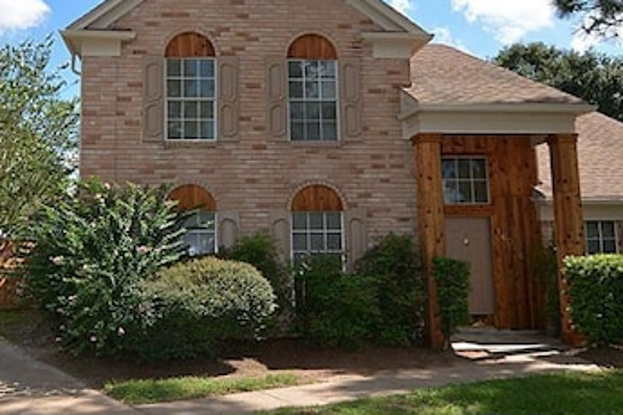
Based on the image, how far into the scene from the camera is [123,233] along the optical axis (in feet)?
28.5

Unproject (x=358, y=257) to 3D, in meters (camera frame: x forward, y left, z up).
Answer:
(11.41, -0.76, -0.83)

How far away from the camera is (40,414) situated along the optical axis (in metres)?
6.18

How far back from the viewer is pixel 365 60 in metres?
11.9

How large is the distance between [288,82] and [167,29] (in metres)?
2.33

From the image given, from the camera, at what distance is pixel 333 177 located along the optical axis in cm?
1151

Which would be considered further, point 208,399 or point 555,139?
point 555,139

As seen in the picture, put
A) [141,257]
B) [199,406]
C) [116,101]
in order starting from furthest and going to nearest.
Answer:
[116,101], [141,257], [199,406]

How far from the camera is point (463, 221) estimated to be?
43.1 ft

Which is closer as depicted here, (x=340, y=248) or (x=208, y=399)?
(x=208, y=399)

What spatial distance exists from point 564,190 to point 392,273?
10.8ft

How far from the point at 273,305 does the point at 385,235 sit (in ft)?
10.5

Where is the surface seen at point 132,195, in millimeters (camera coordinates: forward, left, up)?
(9266, 2584, 172)

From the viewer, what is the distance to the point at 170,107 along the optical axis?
11225 millimetres

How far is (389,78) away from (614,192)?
528 centimetres

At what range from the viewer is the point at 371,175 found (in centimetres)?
1164

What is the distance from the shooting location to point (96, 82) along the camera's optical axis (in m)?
10.8

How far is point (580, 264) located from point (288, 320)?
462 cm

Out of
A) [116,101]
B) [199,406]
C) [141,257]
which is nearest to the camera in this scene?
[199,406]

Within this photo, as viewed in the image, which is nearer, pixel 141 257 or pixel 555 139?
pixel 141 257

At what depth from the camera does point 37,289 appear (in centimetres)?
893

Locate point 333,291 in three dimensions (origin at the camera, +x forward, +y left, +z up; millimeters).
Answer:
(9994, -293, -1239)

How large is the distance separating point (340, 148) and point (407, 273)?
2409 mm
